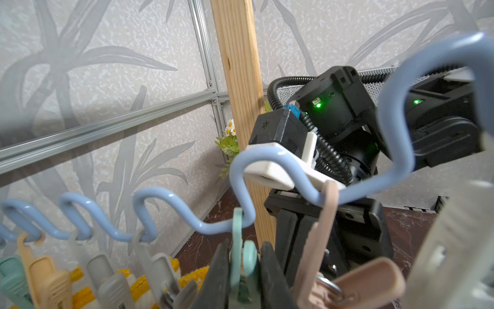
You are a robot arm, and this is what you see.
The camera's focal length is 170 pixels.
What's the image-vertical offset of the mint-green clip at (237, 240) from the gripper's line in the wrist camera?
2.0 cm up
